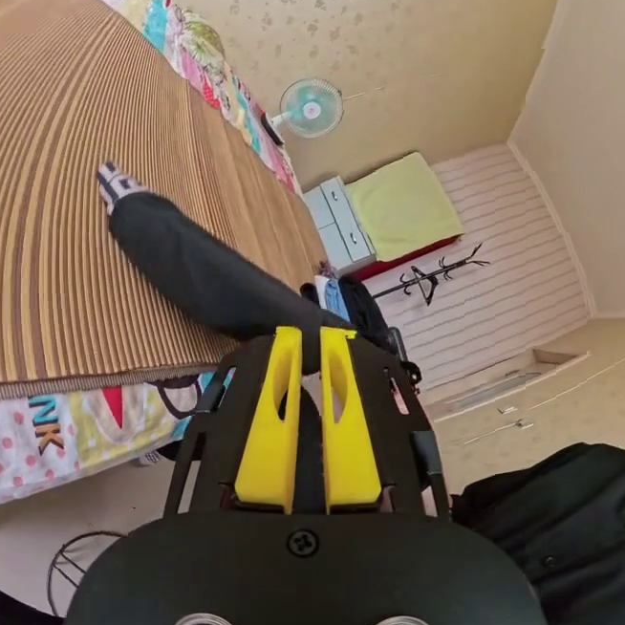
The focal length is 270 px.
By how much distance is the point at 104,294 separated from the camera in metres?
0.237

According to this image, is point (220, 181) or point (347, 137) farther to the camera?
point (347, 137)

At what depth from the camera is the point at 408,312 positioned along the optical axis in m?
3.160

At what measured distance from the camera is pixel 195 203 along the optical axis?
506 mm

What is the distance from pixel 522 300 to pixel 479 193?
1.497m

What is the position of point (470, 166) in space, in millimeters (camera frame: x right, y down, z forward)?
(2150, -2044, 3047)

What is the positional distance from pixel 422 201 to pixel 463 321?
1497 mm

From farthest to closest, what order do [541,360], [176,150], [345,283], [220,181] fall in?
[541,360], [345,283], [220,181], [176,150]

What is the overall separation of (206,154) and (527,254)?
3.673 m

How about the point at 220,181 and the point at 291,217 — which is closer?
the point at 220,181

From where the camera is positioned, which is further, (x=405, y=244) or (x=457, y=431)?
(x=405, y=244)

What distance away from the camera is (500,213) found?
289.4 cm

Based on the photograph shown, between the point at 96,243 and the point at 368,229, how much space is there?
9.748 ft

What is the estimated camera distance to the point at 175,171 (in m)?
0.473

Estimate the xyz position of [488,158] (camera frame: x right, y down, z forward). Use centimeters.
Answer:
(245.2, -222.2, 297.5)

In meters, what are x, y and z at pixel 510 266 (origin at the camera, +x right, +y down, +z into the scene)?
(2.462, -0.624, 2.807)

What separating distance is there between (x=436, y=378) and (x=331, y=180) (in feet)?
8.741

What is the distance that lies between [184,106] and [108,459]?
0.878 m

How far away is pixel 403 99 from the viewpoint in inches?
81.66

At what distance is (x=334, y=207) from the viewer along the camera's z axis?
2.894 meters

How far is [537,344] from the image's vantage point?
261.8cm

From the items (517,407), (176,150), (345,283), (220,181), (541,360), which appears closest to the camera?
(176,150)

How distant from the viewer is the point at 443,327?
119.33 inches
